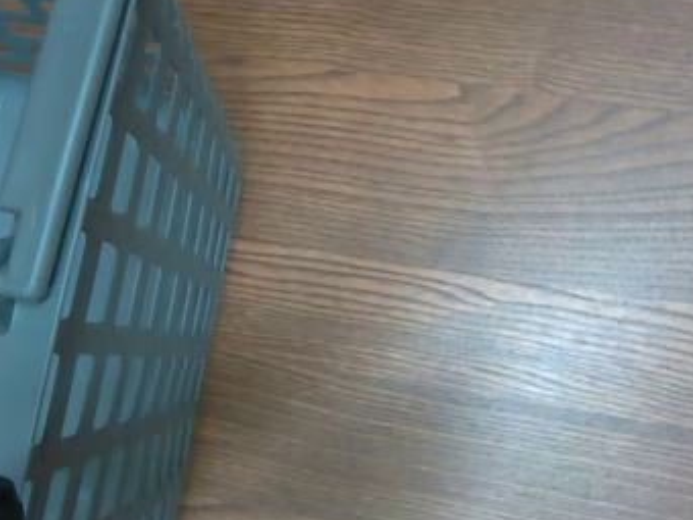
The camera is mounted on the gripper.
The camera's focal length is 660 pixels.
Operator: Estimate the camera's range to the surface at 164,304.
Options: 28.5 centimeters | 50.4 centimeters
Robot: 28.5 centimeters
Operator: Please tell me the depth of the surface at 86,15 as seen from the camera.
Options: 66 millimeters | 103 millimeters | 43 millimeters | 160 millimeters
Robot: 160 millimeters
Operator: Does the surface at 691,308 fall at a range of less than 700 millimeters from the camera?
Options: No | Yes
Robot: Yes
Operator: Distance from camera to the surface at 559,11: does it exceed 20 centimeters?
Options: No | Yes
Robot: Yes
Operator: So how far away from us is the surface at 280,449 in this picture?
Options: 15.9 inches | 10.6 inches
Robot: 15.9 inches
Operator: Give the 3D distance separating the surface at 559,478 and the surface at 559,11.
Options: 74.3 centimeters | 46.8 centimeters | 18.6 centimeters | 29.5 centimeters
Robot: 29.5 centimeters
